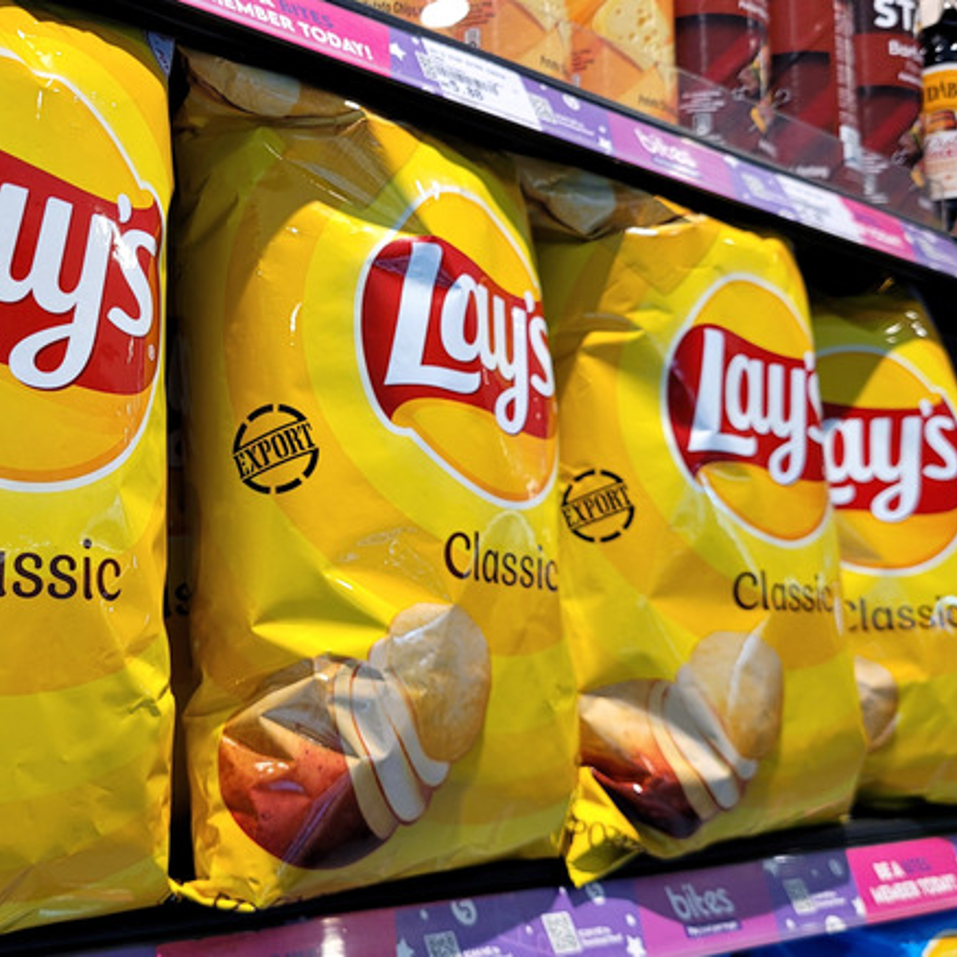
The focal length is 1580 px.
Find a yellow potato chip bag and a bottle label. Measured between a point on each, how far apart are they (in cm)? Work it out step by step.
Yellow potato chip bag: at (365, 503), depth: about 54.7 cm
Bottle label: at (953, 130), depth: about 85.9 cm
Offset in the image plane: about 39.2 cm
Depth offset = 85.9 - 54.7 = 31.2 cm
Total distance = sqrt(offset in the image plane^2 + depth offset^2) = sqrt(39.2^2 + 31.2^2) = 50.1 cm
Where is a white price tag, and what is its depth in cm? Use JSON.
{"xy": [477, 84], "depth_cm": 59.3}
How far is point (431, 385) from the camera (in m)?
0.57
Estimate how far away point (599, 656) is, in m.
0.64
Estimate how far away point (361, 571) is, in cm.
54.3
